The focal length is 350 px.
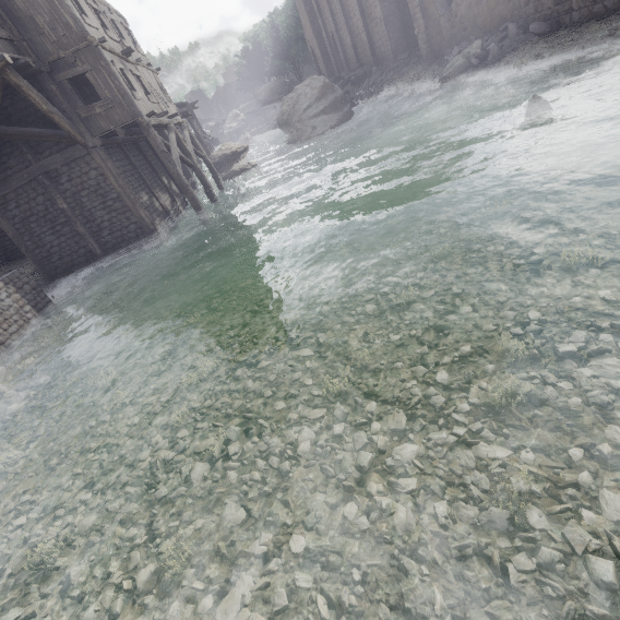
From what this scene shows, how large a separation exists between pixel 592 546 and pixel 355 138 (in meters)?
19.9

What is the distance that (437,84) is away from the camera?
60.5ft

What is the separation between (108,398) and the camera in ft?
21.4

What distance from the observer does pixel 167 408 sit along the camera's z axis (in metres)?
5.63

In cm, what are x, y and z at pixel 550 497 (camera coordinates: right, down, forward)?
(189, 146, 275)

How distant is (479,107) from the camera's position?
12737mm

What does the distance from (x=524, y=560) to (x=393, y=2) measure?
111 feet

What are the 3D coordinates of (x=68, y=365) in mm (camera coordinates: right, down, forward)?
(-5622, 1261, 8352)

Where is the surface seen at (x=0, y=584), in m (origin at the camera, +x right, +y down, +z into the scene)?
(-3.43, 3.03, 4.10)

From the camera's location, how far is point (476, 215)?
6.83 m

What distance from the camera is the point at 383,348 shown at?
4853 mm

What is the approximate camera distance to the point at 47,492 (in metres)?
5.04

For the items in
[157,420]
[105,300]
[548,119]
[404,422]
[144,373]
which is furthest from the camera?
[105,300]

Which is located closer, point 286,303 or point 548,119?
point 286,303

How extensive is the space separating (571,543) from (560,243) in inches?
165

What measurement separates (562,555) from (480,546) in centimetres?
52

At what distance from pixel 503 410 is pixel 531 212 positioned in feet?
14.3

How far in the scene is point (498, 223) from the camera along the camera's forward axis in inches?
247

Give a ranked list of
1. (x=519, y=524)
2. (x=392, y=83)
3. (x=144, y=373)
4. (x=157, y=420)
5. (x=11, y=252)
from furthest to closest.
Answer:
(x=392, y=83), (x=11, y=252), (x=144, y=373), (x=157, y=420), (x=519, y=524)

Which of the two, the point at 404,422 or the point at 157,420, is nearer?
the point at 404,422

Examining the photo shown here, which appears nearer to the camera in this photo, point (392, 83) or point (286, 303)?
point (286, 303)

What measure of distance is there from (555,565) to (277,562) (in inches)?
84.2

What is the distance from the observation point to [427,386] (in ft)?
13.1
